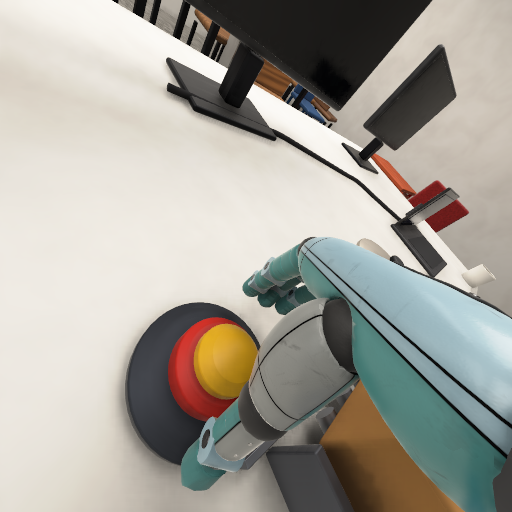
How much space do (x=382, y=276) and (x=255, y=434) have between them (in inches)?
3.31

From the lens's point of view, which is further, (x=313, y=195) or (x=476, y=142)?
(x=476, y=142)

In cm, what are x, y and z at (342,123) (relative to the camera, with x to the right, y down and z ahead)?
(153.8, -235.6, 417.5)

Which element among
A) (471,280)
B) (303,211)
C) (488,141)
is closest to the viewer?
(303,211)

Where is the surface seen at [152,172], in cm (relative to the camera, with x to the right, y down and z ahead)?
(-13.7, -11.0, 31.0)

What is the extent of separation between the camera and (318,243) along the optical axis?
4.97 inches

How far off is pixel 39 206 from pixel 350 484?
1.112 feet

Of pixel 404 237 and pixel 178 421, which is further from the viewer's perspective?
pixel 404 237

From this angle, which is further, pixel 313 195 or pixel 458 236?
pixel 458 236

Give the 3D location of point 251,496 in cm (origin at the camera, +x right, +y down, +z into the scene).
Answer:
(-0.3, 18.1, 17.7)

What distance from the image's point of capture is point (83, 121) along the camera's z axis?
291 mm

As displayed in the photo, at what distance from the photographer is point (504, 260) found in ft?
9.672

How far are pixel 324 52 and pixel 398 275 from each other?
70.8 centimetres

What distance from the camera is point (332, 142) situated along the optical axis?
1.143m

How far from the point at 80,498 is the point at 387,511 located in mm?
194

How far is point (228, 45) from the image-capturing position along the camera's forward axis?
2301mm

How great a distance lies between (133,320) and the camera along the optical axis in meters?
0.198

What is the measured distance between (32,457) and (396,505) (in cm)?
22.4

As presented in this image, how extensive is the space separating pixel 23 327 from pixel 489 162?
4.347 meters

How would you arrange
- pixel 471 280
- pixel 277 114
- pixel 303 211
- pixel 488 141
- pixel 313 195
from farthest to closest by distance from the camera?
pixel 488 141 > pixel 471 280 > pixel 277 114 > pixel 313 195 > pixel 303 211

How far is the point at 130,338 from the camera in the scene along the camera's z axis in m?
0.189

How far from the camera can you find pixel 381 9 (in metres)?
0.541

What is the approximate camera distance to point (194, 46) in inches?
130.09
